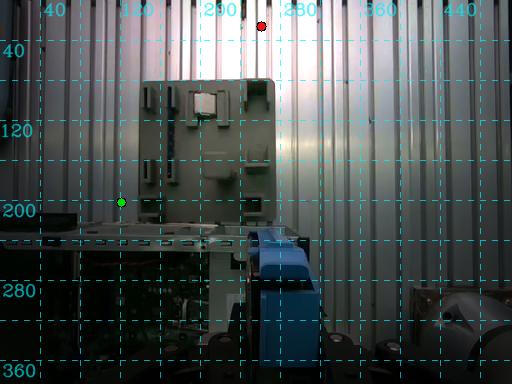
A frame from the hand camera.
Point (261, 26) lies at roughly fifty centimetres from the camera.
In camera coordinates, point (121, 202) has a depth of forty-nine centimetres.
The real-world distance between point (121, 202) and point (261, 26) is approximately thirty-five centimetres.
